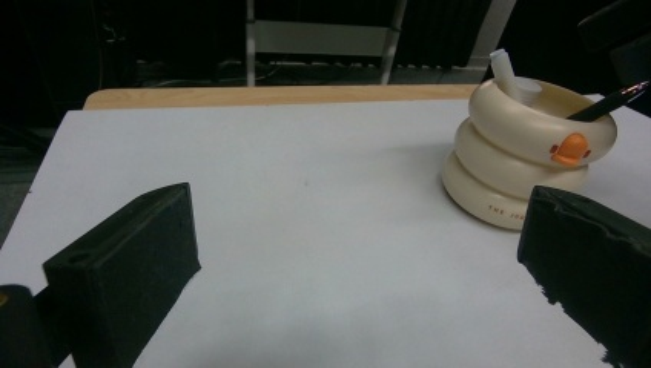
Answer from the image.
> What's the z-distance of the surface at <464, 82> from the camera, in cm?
about 230.3 centimetres
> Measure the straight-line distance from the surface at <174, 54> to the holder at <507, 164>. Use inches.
about 69.5 inches
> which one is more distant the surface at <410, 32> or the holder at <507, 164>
the surface at <410, 32>
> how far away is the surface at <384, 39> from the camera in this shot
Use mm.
about 1752 millimetres
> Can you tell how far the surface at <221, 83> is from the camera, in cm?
about 178.7 centimetres
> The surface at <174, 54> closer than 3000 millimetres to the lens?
yes
